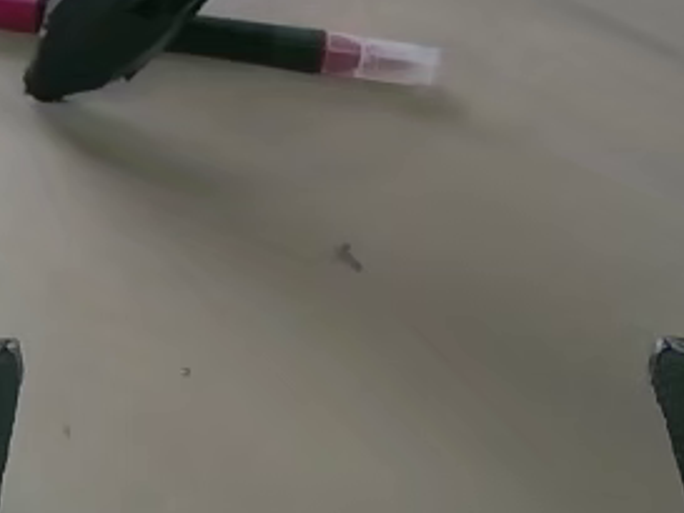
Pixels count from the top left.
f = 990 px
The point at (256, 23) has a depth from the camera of 10.0 inches.
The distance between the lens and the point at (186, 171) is 8.6 inches.
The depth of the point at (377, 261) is 8.3 inches.
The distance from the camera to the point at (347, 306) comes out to 7.9 inches.
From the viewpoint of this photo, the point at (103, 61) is 8.8 inches away.
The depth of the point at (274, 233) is 8.3 inches.
